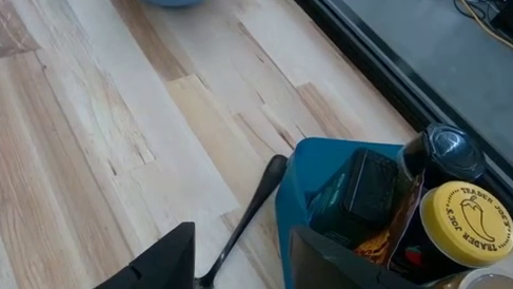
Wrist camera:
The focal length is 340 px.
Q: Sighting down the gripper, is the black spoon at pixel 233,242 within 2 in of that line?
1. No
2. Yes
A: 1
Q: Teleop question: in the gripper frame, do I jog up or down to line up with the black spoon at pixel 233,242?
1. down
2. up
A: 1
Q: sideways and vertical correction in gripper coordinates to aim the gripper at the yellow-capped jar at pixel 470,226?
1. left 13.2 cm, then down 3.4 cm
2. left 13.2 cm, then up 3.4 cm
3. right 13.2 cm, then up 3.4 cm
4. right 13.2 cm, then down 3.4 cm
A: 4
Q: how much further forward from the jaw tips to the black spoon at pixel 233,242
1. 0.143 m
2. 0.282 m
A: 1
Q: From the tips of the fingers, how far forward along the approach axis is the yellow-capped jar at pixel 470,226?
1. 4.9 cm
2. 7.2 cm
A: 2
